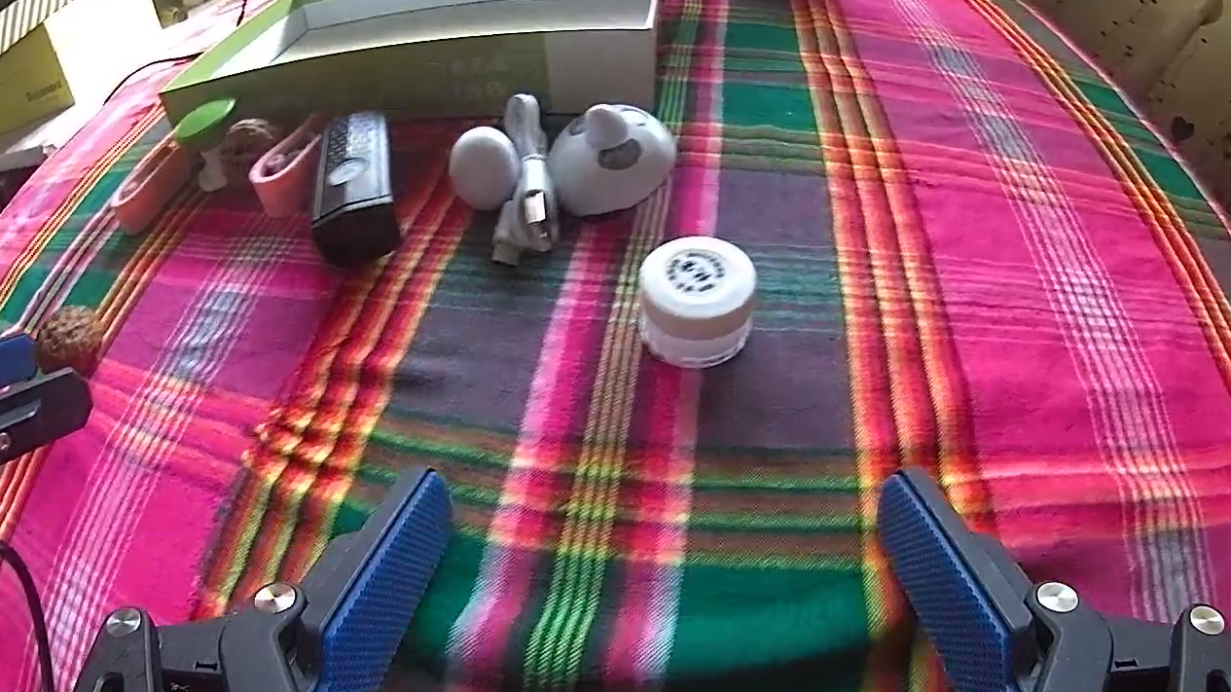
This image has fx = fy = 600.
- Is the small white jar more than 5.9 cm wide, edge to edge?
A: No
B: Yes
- A
